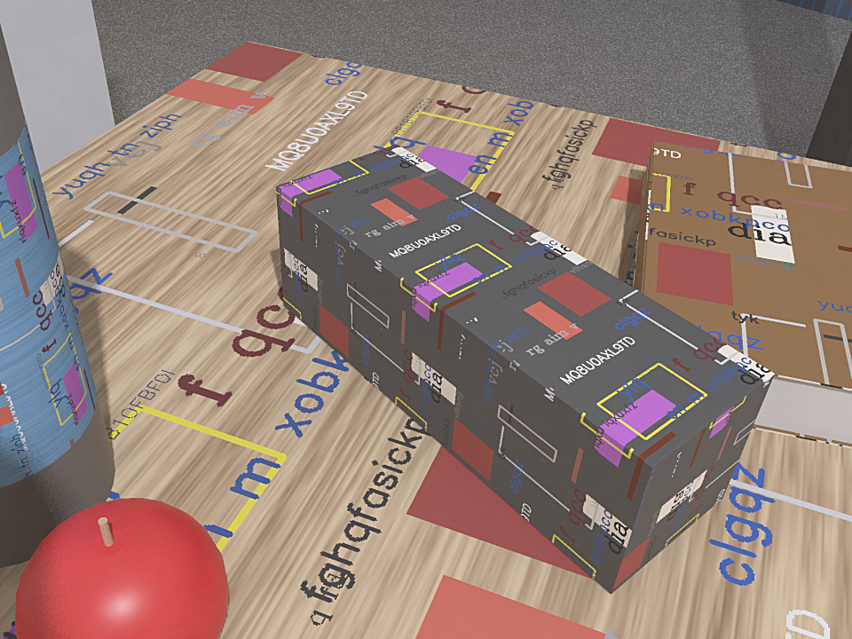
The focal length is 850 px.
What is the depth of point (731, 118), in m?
2.653
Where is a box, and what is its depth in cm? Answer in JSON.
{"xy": [519, 356], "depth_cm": 30.2}
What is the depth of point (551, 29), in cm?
317.8
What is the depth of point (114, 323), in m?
0.413
